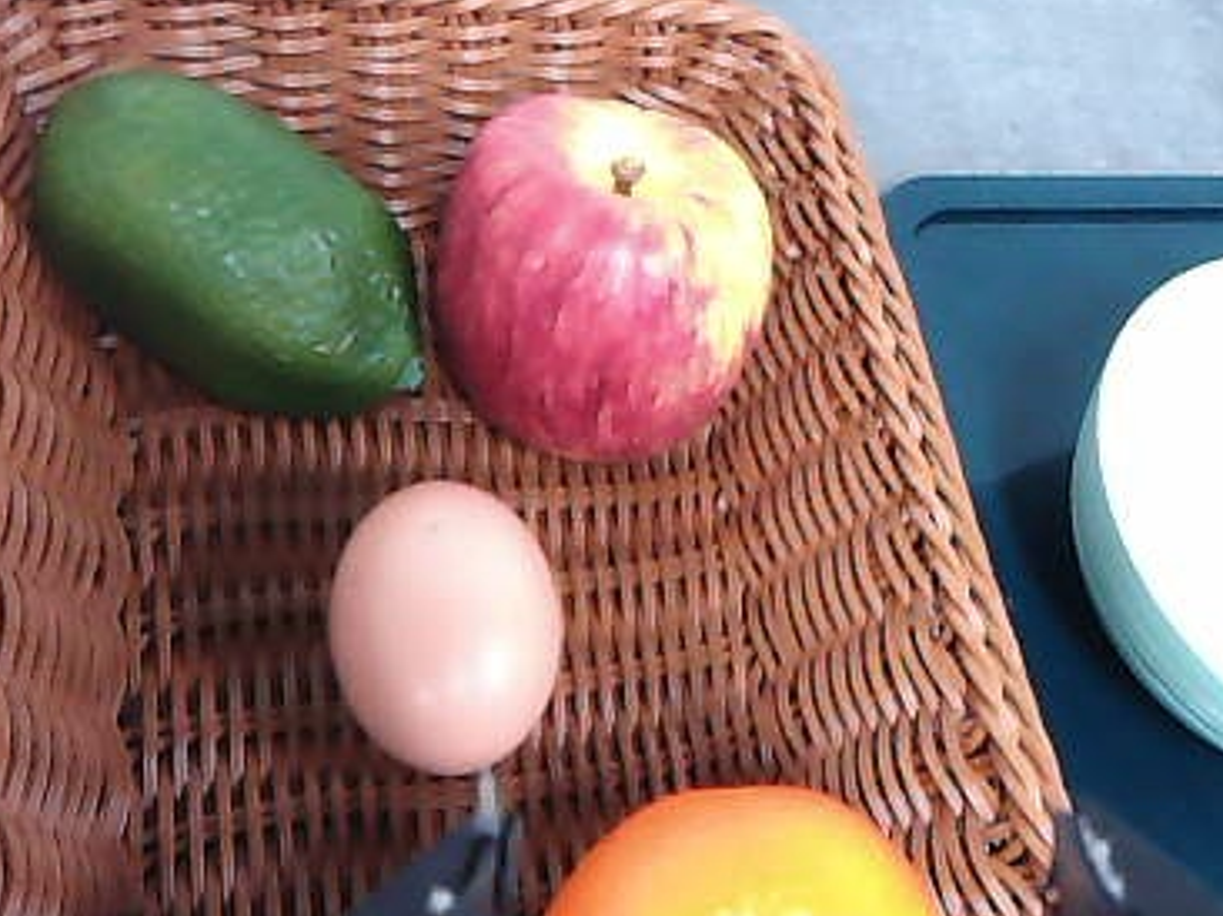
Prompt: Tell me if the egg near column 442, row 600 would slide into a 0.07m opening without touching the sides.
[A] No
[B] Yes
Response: [B] Yes

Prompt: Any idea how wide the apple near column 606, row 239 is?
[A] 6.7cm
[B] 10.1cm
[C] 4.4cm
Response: [A] 6.7cm

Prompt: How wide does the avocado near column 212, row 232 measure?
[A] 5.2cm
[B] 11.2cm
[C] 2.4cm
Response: [A] 5.2cm

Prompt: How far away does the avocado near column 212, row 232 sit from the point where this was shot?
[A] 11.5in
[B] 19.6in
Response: [A] 11.5in

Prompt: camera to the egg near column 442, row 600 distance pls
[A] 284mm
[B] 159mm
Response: [A] 284mm

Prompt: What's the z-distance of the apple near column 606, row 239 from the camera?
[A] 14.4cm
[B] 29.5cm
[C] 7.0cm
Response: [B] 29.5cm

